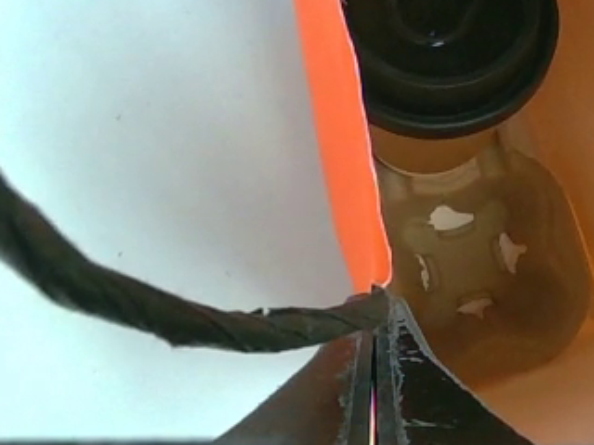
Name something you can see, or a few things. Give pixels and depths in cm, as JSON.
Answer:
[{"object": "coffee cup", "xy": [446, 34], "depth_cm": 25.8}]

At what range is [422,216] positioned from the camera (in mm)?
366

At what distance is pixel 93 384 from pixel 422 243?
0.18 metres

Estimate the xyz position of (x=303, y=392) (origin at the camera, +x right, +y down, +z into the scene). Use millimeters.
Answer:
(1, 23, 97)

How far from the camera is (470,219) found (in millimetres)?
362

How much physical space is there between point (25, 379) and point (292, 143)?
0.594 feet

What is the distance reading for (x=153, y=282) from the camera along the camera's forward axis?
0.38 metres

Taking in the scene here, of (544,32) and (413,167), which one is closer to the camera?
(544,32)

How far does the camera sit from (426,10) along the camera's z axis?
25.8cm

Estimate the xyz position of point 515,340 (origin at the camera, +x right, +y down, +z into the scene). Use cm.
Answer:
(10.9, 5.9, 35.3)

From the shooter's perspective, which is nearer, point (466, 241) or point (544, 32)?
point (544, 32)

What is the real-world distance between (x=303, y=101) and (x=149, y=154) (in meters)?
0.09

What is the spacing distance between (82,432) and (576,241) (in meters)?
0.27

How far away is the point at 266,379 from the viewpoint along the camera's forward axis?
1.246ft

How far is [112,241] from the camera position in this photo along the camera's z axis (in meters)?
0.39

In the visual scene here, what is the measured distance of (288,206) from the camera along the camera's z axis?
38.4 cm

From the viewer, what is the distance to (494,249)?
361 millimetres
